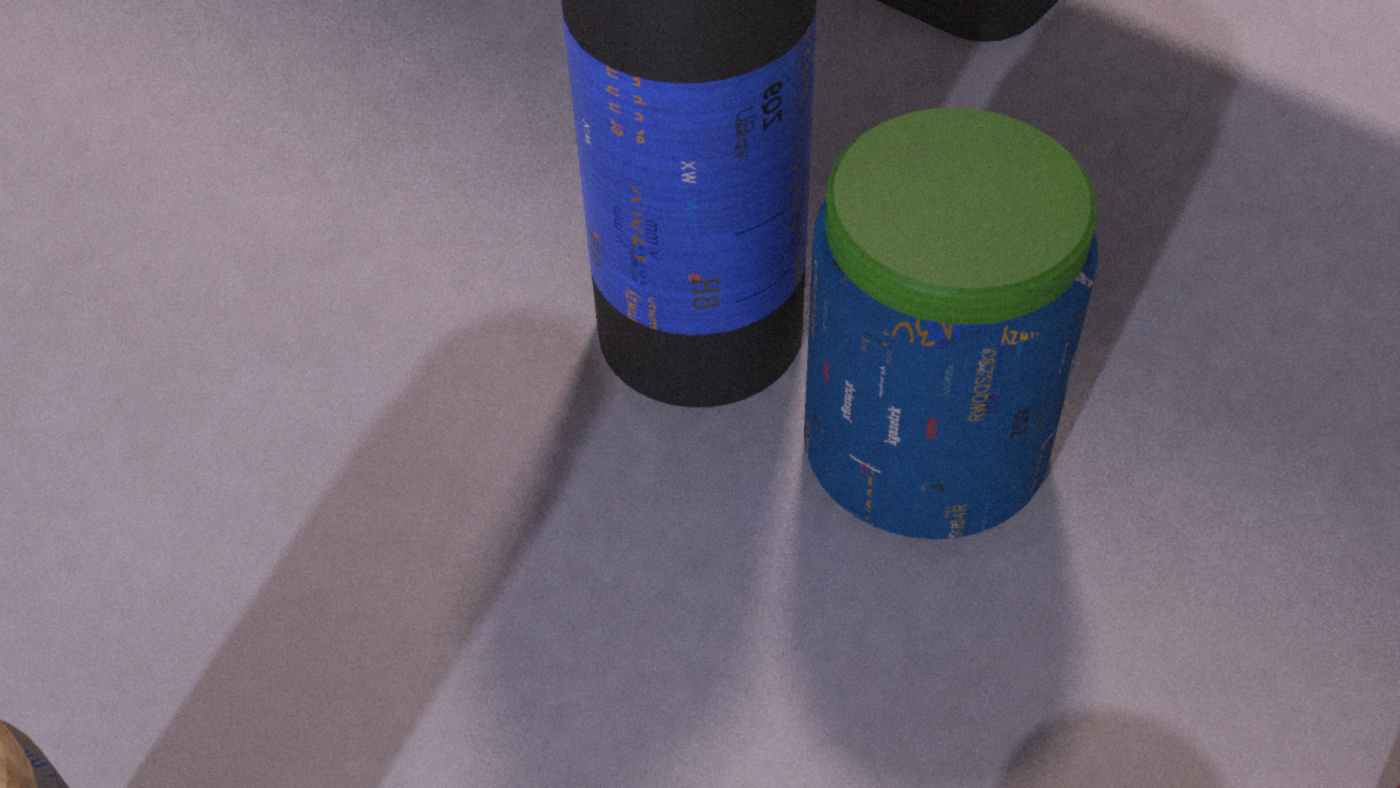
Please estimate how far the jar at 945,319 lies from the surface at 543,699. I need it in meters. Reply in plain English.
In the real scene, the jar at 945,319 and the surface at 543,699 are separated by 0.174 m, point to point.

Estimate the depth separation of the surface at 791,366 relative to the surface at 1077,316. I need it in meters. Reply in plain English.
The range offset of the surface at 791,366 beyond the surface at 1077,316 is 0.116 m.

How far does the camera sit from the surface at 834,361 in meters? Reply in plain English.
Seen from the camera, the surface at 834,361 lies at a depth of 0.497 m.

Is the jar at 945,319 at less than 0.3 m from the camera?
No

